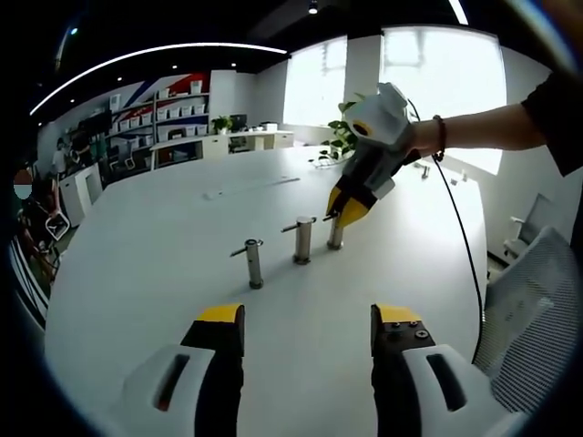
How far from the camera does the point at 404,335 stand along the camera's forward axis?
0.07 metres

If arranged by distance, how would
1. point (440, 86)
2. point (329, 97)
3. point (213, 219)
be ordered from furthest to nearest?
point (329, 97) → point (440, 86) → point (213, 219)

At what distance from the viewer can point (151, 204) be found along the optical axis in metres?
0.40

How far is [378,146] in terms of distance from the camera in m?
0.23

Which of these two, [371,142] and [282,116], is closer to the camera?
[371,142]

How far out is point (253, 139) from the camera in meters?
3.55

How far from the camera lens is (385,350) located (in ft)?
0.20

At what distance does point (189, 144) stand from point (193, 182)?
4285 millimetres

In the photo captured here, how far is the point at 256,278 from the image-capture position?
0.21 m

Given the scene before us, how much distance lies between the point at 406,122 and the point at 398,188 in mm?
476

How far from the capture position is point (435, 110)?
1678mm

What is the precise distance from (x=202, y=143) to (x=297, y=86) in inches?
103.25

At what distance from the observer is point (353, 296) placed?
21.3 cm

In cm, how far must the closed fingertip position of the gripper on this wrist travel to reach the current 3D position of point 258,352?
8.1

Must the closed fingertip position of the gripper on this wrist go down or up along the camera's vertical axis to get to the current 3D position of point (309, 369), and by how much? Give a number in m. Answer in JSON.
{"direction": "down", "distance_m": 0.071}

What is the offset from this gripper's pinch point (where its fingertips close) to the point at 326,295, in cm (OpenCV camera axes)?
(2.4, 2.8, 9.8)

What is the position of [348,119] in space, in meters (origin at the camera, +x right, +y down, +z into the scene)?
(0.057, -0.127, 0.213)

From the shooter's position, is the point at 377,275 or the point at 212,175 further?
the point at 212,175

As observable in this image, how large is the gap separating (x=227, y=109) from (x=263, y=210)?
562.3cm

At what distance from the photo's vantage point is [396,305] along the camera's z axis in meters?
0.20

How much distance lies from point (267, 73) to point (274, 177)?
5.56 metres

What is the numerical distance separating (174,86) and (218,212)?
5.66 metres

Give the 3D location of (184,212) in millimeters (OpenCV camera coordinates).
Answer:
(-261, -19, 368)

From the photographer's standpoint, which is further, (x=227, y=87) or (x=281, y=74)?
(x=227, y=87)

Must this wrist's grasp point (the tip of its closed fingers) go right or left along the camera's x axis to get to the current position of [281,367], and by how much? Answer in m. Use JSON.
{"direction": "left", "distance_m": 0.023}

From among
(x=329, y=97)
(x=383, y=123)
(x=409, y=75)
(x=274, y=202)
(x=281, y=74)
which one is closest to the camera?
(x=383, y=123)

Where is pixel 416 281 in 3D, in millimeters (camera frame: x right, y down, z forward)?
(162, 86, 232)
